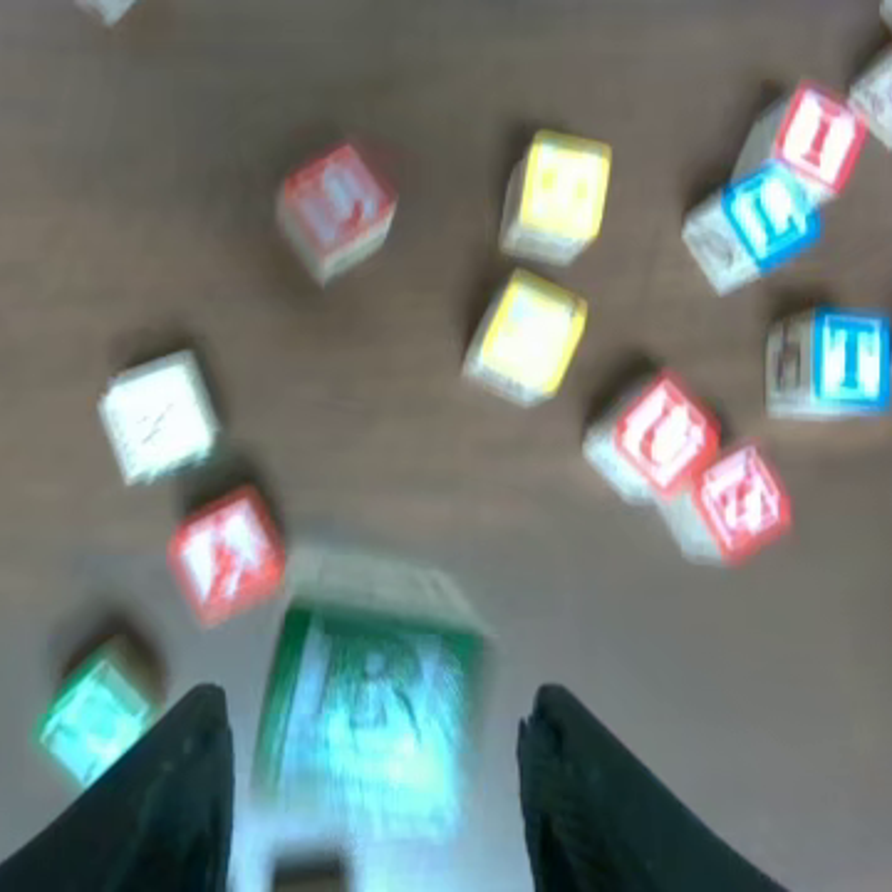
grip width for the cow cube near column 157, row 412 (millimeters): 35
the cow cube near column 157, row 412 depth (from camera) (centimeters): 26.4
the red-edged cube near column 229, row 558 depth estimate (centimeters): 26.4
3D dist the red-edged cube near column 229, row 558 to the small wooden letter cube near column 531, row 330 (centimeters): 12.8
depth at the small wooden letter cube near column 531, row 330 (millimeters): 278
